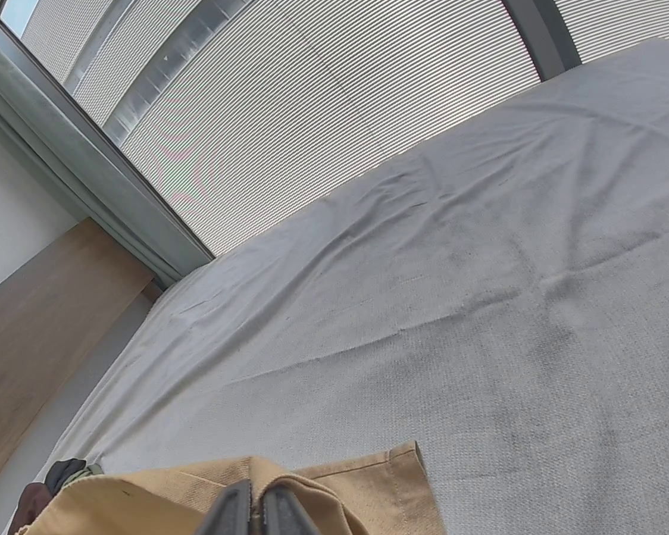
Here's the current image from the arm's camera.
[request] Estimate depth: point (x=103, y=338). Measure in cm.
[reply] I'd estimate 87.3 centimetres.
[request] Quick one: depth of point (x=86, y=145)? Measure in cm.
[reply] The camera is 87.1 centimetres from point (x=86, y=145).
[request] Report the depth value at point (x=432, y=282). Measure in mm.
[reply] Around 345 millimetres.
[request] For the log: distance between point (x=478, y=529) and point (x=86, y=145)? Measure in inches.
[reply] Looks like 53.4 inches.
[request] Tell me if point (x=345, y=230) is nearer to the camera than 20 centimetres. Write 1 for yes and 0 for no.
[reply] 0
